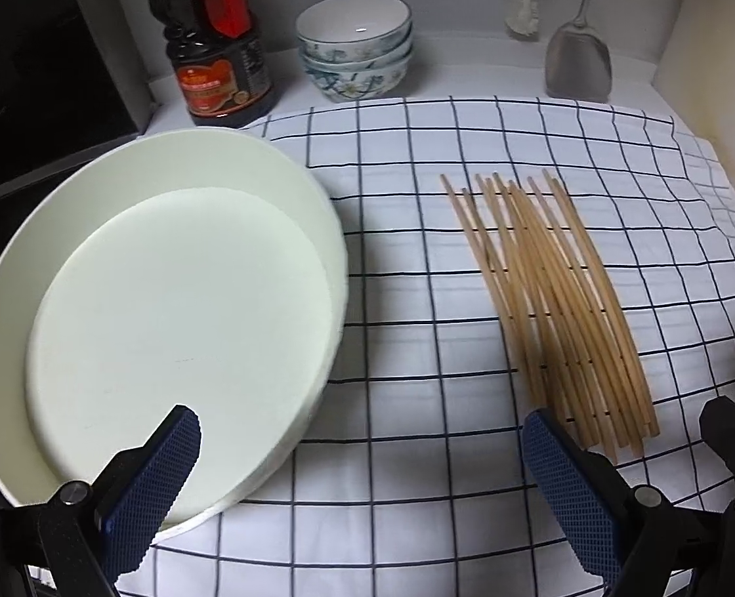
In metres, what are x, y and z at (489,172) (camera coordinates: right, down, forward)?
(0.110, -0.114, 0.341)

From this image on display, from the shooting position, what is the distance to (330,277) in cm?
24.9

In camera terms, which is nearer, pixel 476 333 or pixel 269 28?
pixel 476 333

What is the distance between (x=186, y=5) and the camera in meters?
0.267

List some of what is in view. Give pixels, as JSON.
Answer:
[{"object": "white round tray", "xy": [8, 304]}]

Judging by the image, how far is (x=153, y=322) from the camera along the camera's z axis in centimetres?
25.4

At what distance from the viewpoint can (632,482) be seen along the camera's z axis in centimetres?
20.7

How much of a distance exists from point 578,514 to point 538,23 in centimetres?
52.1

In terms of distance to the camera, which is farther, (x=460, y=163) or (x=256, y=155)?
(x=460, y=163)

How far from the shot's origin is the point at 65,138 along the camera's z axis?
0.369 metres

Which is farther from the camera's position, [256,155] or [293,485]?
[256,155]

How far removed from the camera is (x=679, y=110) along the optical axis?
40.3cm

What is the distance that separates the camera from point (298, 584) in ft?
0.617

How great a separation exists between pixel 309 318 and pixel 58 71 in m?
0.401

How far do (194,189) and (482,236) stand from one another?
0.788ft

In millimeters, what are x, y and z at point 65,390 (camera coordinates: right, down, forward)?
(-221, 68, 230)

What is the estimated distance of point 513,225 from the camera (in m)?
0.308

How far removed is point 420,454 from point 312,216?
16.4 centimetres
